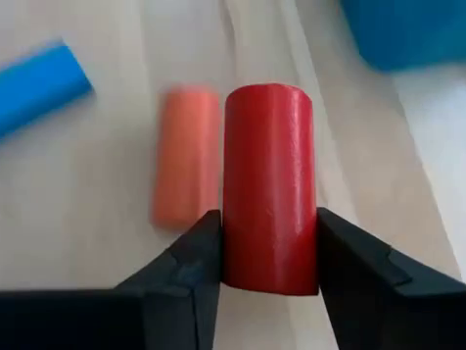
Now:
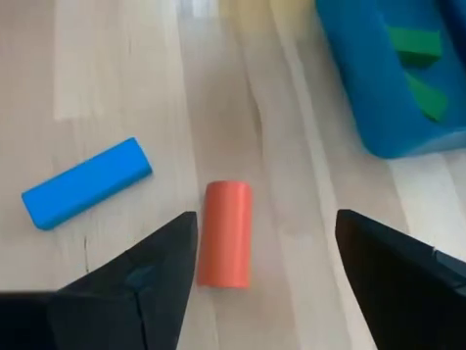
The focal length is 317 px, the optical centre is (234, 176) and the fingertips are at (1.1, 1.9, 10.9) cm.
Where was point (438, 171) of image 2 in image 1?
[453, 88]
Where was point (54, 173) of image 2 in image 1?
out of view
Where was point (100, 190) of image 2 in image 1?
[18, 109]
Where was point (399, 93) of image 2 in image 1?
out of view
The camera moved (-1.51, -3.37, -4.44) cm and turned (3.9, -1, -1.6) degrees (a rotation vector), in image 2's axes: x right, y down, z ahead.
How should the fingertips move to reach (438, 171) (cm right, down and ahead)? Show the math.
In image 1: (453, 88)
Lens distortion: small
With the camera's turn undone = (453, 88) rotated by (-3.9, 1, 1.6) degrees = (460, 116)
Shift in y = 116 - 171 = -55 px
Pixels from centre = 116 - 176 = -60 px
Depth = (focal length * move down - pixels from centre * move ahead) / shift = (317 * (-3.37) - (-60) * (-4.44)) / (-55) = (-1068.29 - 266.4) / (-55) = -1334.69 / (-55) = 24.3 cm
Right of the camera ~ 15.8 cm
Down from the camera ~ -0.4 cm
From the fingertips = (right, down, depth) - fingertips = (15.8, -0.4, 24.3) - (1.1, 1.9, 10.9) = (14.7, -2.3, 13.4) cm
Between the fingers? no
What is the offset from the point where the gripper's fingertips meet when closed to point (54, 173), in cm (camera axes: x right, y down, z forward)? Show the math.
In image 1: out of view, so can't triangulate
Depth by eye ~ 21.1 cm
Right of the camera = (x - centre x) * depth / focal length = (54 - 234) * 21.1 / 317 = -12.0 cm
Down from the camera = (y - centre y) * depth / focal length = (173 - 176) * 21.1 / 317 = -0.2 cm
From the fingertips = (right, down, depth) - fingertips = (-12.0, -0.2, 21.1) - (1.1, 1.9, 10.9) = (-13.1, -2.1, 10.2) cm
Between the fingers? no
